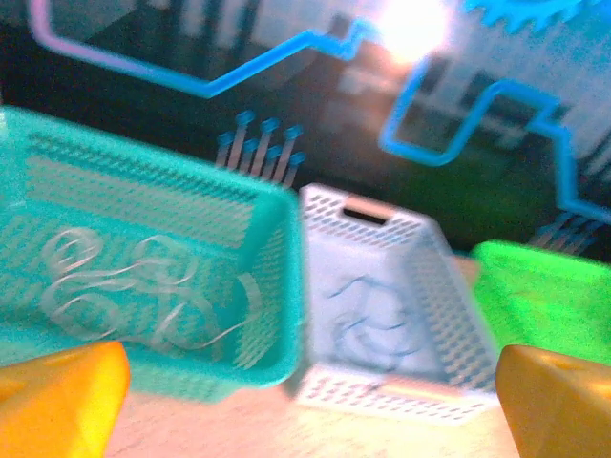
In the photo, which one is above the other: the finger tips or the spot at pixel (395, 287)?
the spot at pixel (395, 287)

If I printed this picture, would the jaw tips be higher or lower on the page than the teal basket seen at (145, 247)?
lower

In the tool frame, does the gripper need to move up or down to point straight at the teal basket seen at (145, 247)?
down

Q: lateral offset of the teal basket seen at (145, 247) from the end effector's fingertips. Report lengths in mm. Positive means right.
-196

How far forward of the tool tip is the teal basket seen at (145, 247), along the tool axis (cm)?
31.0

